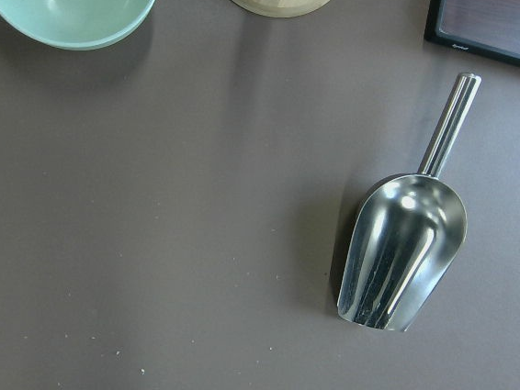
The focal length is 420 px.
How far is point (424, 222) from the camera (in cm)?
37.4
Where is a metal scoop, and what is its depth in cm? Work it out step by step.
Pixel: (408, 233)
Opposite edges: (382, 180), (465, 228)
Apparent span = sqrt((465 - 382)**2 + (228 - 180)**2) = 96 px
Physical span ~ 8.4 cm
Distance from the camera = focal length * physical span / apparent span = 420 * 8.4 / 96 = 36.8 cm
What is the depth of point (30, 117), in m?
0.36
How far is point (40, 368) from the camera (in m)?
0.36
